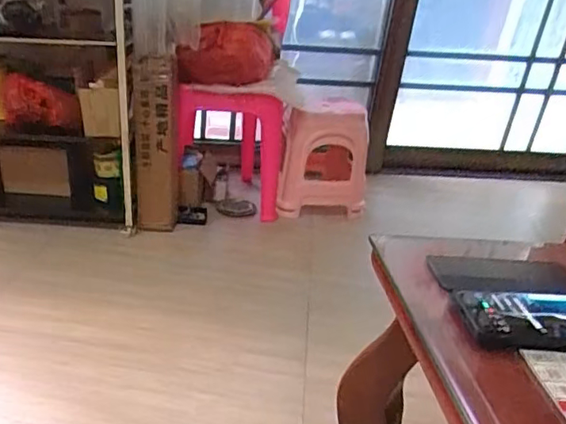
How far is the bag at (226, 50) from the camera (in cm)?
178.1
